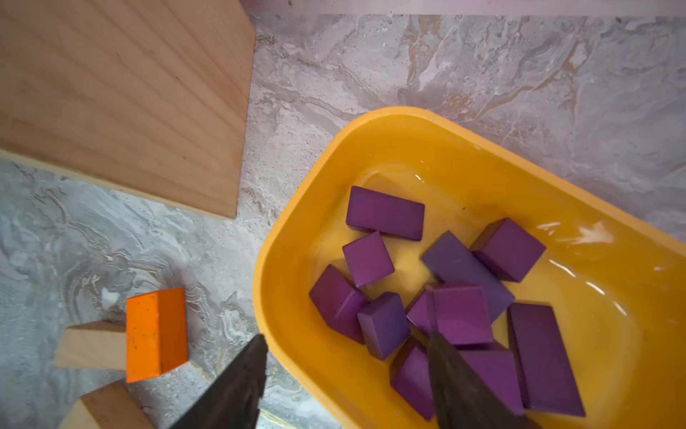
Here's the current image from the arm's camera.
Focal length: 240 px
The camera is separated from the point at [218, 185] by 20.5 cm.
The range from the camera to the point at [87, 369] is 20.5 cm.
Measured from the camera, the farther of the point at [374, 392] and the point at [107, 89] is the point at [374, 392].
